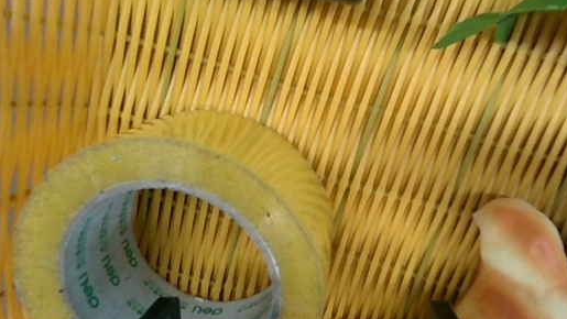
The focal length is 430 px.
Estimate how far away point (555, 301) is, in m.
0.16
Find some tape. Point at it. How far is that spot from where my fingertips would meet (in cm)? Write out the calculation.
Where the fingertips would meet: pixel (308, 310), depth ≈ 16.4 cm
Tape: pixel (85, 281), depth ≈ 16.4 cm
Forward = object depth − fingertip depth = 16.4 − 16.4 = 0.0 cm
Right of the fingertips ≈ -8.7 cm
Down from the fingertips ≈ -1.1 cm
Total distance = √(forward² + right² + down²) = √(0.0² + (-8.7)² + (-1.1)²) = 8.8 cm
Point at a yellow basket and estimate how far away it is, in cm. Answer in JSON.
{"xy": [107, 37], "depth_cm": 17.7}
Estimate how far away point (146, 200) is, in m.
0.20
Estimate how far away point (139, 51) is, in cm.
18.1
